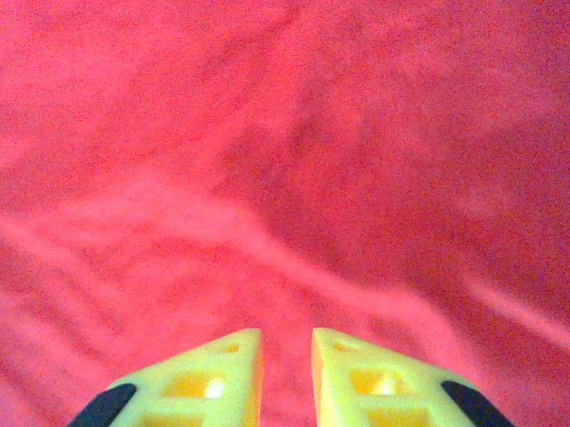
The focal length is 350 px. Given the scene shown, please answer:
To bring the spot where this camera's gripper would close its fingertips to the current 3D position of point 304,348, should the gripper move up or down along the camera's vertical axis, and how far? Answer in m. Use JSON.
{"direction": "down", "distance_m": 0.023}

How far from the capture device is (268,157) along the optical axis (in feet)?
0.462

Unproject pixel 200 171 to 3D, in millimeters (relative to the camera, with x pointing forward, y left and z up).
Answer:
(154, 35, 19)

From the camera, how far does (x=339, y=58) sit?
12.4 centimetres

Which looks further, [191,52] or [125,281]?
[125,281]

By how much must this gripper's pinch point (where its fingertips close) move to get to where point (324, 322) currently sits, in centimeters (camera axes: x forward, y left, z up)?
(5.2, -1.7, -1.0)

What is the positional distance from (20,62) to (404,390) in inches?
8.98

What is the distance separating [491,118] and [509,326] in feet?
0.233

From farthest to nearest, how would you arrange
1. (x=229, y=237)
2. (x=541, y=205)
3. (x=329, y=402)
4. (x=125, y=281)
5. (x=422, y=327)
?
(x=125, y=281) → (x=229, y=237) → (x=422, y=327) → (x=541, y=205) → (x=329, y=402)

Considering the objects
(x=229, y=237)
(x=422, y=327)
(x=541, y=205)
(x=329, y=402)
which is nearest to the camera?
(x=329, y=402)

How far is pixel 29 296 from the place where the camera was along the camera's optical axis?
0.215m

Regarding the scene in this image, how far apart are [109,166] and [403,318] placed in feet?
0.495

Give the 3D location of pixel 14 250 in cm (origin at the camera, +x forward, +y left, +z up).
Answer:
(21.2, 16.3, -2.2)

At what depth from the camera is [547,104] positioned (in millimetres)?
105

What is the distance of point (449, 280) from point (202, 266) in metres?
0.104

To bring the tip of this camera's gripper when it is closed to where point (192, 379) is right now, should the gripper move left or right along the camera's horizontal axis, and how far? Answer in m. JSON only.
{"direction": "left", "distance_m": 0.020}

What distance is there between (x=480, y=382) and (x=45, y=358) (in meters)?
0.243

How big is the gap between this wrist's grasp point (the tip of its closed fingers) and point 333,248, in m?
0.054

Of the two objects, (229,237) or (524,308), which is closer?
(524,308)

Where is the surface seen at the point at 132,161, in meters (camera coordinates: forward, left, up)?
(0.167, 0.071, 0.026)

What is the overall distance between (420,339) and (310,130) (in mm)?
90

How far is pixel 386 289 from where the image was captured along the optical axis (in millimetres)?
133

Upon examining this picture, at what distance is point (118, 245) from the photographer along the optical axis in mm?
180

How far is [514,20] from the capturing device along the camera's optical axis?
0.342 feet

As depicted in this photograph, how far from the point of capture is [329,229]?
5.40 inches

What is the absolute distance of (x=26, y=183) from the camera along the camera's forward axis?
197mm

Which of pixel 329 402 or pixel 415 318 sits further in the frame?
pixel 415 318
